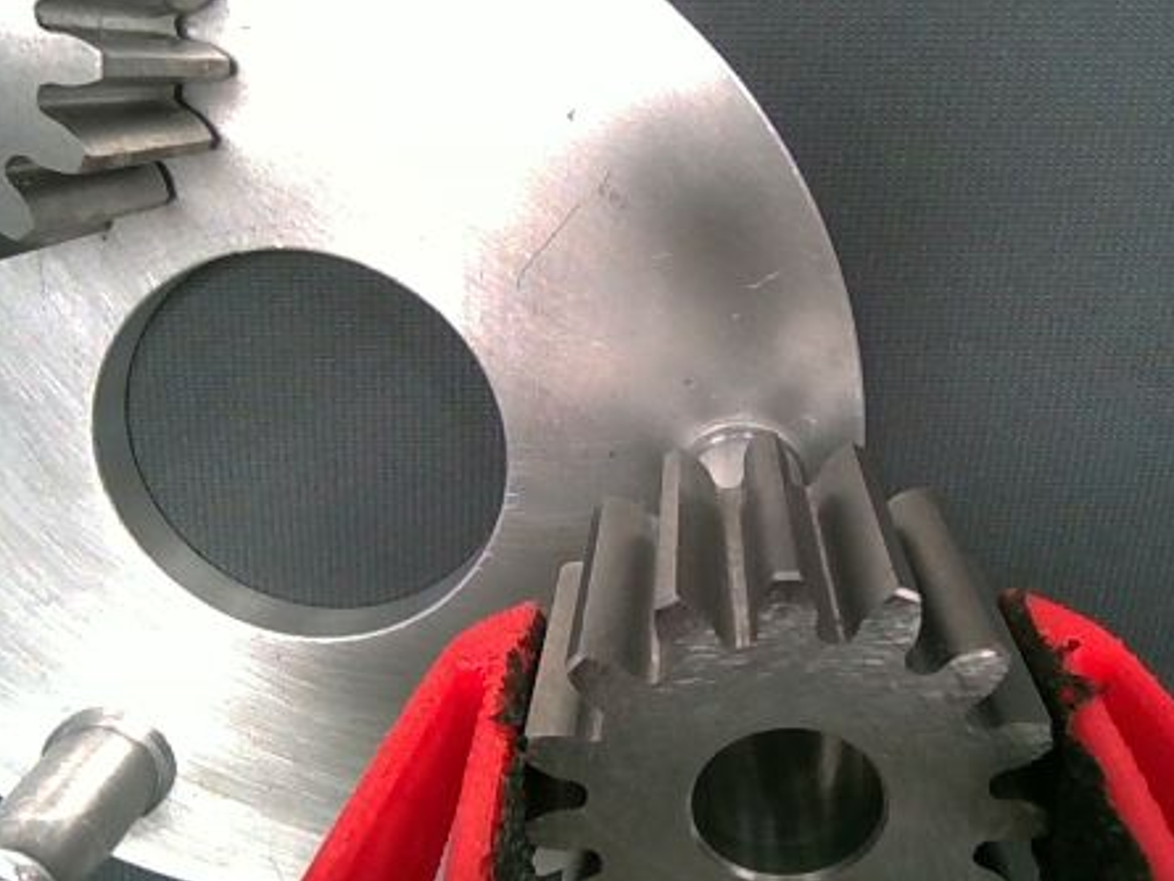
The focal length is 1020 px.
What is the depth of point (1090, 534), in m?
0.136
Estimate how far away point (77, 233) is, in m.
0.105
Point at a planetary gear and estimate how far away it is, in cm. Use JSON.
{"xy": [787, 700], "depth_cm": 7.6}
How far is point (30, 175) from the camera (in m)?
0.092
